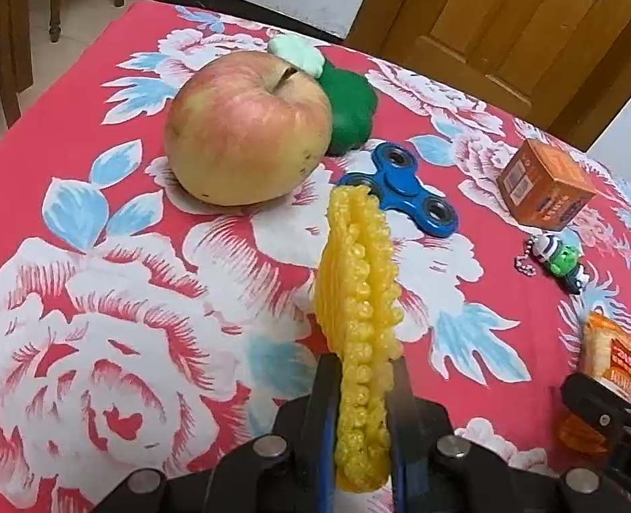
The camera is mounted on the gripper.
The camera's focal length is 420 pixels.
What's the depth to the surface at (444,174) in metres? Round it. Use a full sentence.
The z-distance from the camera to the surface at (444,174) is 0.27 m.
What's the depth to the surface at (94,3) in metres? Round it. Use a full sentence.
The z-distance from the camera to the surface at (94,3) is 1.36 m.
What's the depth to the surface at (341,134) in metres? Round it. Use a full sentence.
The z-distance from the camera to the surface at (341,134) is 0.23 m.
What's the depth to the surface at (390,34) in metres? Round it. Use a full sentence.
The z-distance from the camera to the surface at (390,34) is 1.54 m.
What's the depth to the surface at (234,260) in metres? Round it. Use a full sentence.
The z-distance from the camera to the surface at (234,260) is 0.18 m.
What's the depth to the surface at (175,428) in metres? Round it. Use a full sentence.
The z-distance from the camera to the surface at (175,428) is 0.13 m.
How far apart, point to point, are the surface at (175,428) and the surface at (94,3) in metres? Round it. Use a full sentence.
Between the surface at (175,428) and the surface at (94,3), the distance is 1.92 m.
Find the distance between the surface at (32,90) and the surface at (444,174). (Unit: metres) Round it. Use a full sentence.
Between the surface at (32,90) and the surface at (444,174), the distance is 1.28 m.
